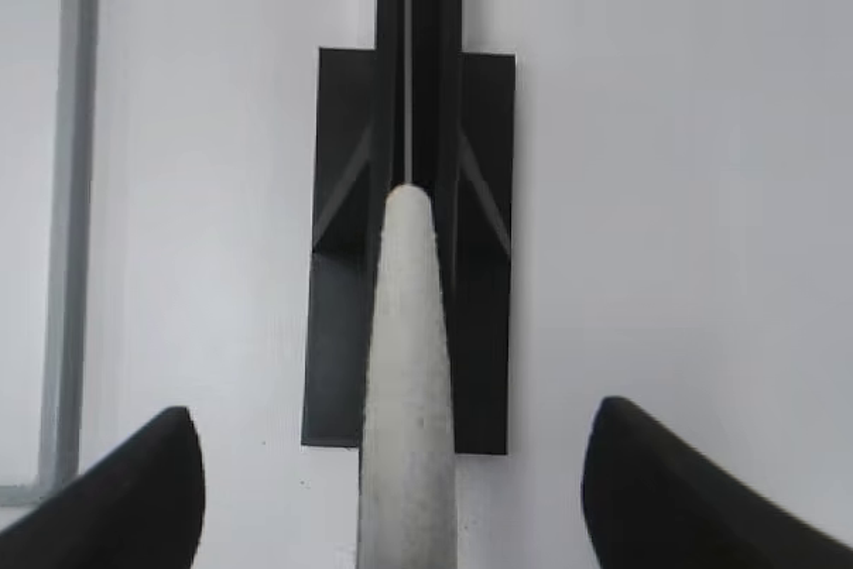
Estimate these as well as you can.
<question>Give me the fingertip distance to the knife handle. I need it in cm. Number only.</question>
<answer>0.8</answer>
